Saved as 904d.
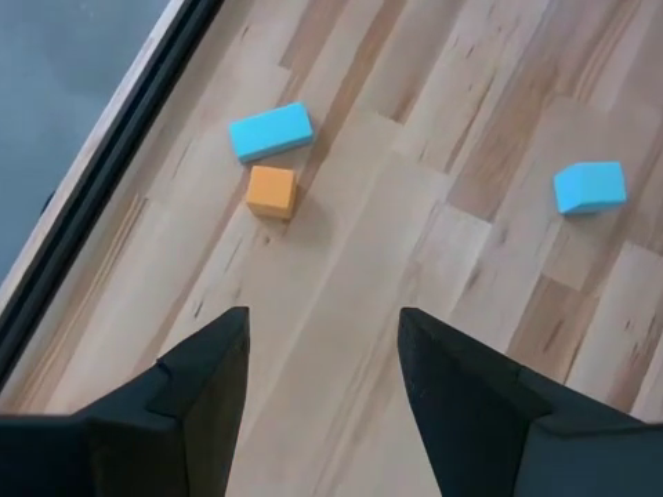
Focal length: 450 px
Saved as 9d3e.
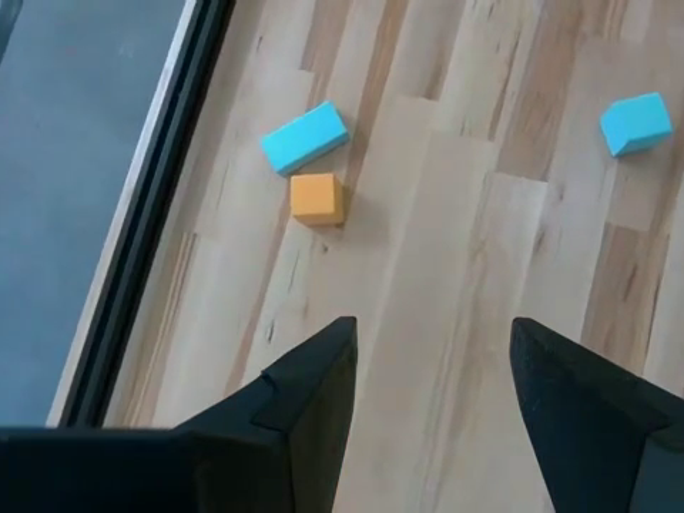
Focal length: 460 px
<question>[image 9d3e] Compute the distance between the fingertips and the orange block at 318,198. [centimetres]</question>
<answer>approximately 23 centimeters</answer>
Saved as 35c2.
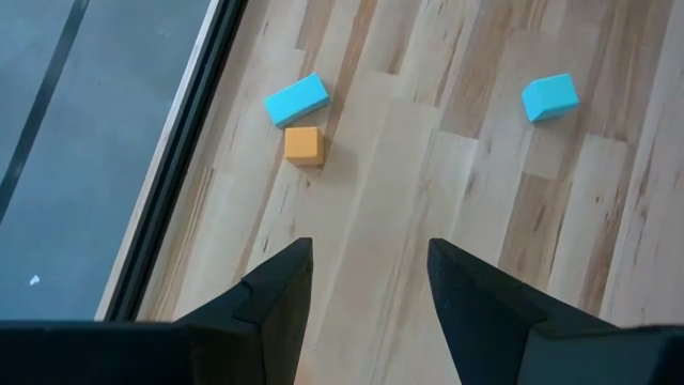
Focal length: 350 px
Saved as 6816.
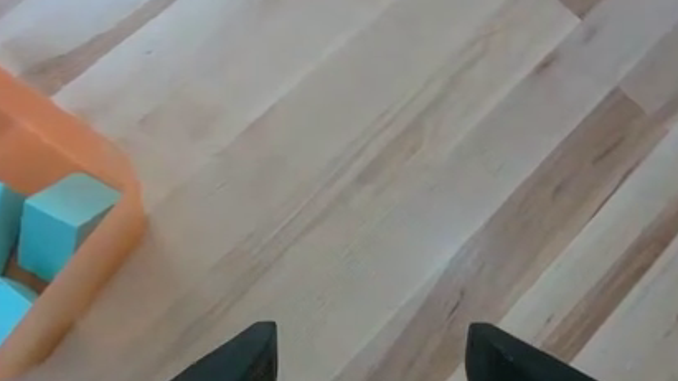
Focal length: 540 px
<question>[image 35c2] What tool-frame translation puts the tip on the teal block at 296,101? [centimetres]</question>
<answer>6 centimeters to the left, 3 centimeters up, 26 centimeters forward</answer>
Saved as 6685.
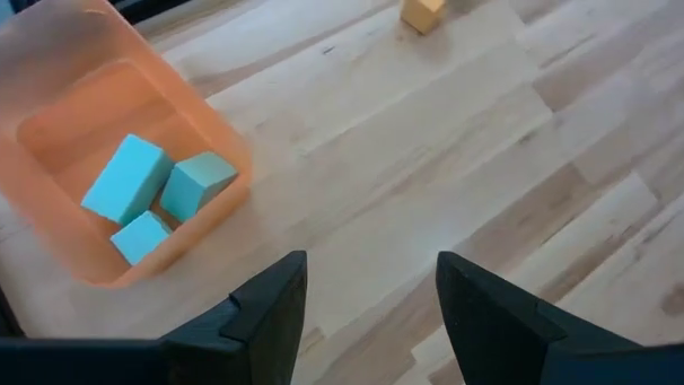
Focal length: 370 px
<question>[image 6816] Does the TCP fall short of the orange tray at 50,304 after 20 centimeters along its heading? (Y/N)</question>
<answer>N</answer>
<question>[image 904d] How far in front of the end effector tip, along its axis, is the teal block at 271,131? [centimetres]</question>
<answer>approximately 26 centimeters</answer>
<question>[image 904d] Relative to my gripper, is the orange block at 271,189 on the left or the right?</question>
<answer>left</answer>
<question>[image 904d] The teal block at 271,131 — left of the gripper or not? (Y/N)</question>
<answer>Y</answer>
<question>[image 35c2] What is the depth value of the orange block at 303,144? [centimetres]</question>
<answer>approximately 32 centimeters</answer>
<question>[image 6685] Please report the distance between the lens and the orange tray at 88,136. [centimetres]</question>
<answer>approximately 29 centimeters</answer>
